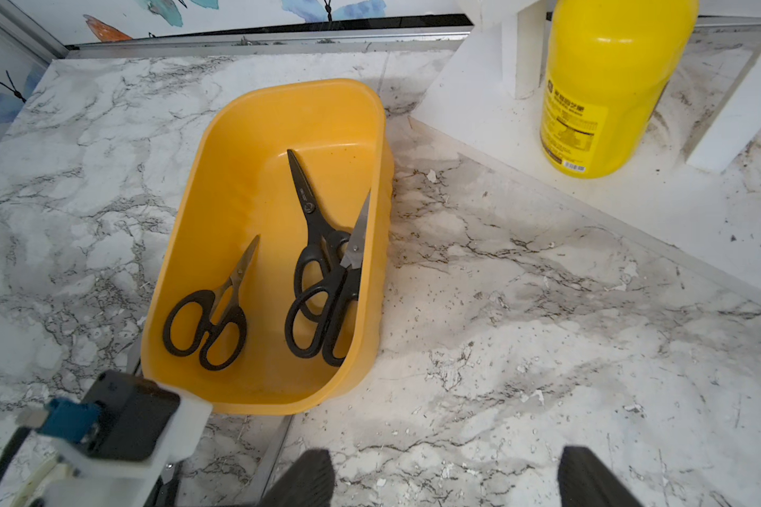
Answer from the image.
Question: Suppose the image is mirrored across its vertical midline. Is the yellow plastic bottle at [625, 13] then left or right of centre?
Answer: Left

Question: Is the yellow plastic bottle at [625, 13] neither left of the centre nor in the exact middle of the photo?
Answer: Yes

